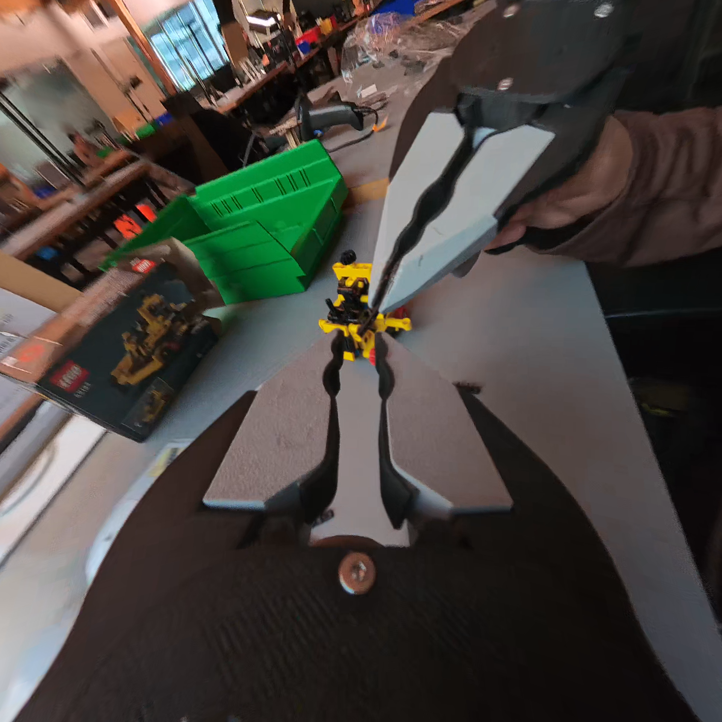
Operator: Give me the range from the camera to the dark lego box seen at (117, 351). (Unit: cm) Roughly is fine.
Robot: Looks like 26 cm.
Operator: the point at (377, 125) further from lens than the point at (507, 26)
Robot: yes
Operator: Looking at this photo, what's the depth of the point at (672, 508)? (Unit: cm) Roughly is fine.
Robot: It's about 14 cm away.
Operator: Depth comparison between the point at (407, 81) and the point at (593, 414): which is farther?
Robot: the point at (407, 81)
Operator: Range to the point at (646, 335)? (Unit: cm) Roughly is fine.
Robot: Looks like 26 cm.
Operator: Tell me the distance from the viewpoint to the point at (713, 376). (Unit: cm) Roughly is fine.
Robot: The depth is 27 cm.
